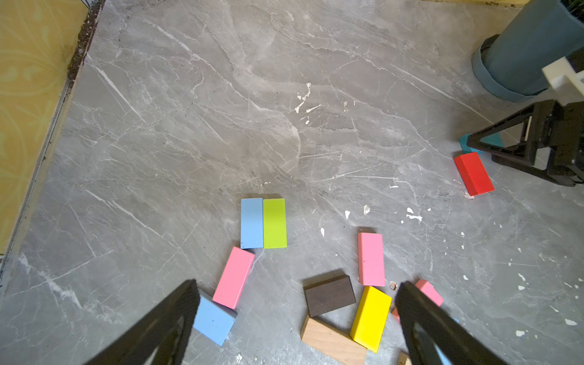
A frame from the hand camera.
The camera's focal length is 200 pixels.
the surface at (486, 179) → the surface at (177, 119) length (m) = 0.483
sensor-to-surface at (230, 239) distance (m) = 0.274
the surface at (240, 209) depth (m) = 0.285
lens-to-surface at (226, 184) distance (m) = 0.294
the surface at (177, 119) observed depth (m) = 0.317
the surface at (161, 48) z-depth (m) = 0.351
